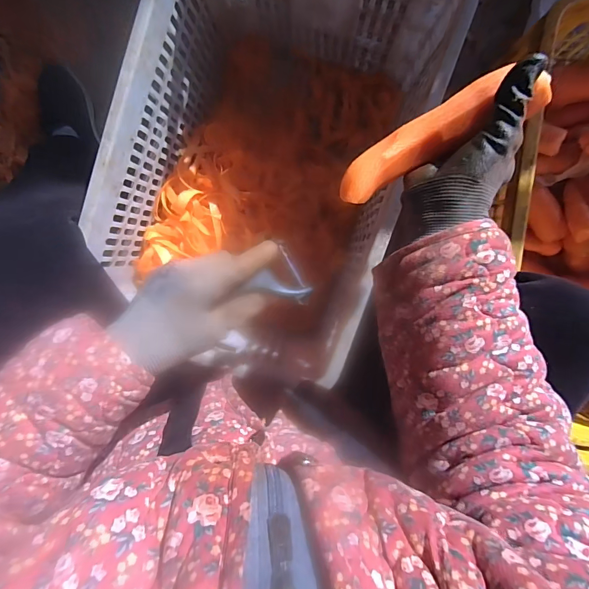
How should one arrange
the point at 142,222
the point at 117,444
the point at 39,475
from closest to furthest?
the point at 39,475, the point at 117,444, the point at 142,222

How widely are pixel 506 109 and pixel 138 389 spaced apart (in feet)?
1.052

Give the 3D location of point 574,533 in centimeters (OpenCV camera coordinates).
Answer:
(15.1, 12.9, 21.6)

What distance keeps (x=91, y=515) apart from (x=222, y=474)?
6.4 centimetres

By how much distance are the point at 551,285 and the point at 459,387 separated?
14.3 centimetres

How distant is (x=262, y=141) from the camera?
2.225ft

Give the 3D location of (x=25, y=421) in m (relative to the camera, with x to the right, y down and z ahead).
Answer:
(-0.172, 0.080, 0.240)

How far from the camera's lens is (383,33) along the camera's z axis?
0.559 meters

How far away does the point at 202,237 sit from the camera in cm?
61.6

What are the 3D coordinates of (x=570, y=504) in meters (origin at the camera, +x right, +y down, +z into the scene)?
(0.159, 0.121, 0.232)

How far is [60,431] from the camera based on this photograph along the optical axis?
246 millimetres

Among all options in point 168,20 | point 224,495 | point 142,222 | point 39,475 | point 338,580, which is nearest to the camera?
point 338,580

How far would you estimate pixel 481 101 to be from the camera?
286 millimetres

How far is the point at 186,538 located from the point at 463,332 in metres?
0.207

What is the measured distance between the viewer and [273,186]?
2.174ft

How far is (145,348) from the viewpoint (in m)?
0.271

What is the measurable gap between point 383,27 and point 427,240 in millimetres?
435

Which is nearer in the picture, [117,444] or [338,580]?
[338,580]

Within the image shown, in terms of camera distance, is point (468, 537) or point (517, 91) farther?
point (517, 91)

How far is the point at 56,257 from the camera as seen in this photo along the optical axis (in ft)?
1.444

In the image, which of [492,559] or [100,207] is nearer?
[492,559]

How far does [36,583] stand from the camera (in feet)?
0.510

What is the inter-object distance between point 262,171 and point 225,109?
12.9 centimetres
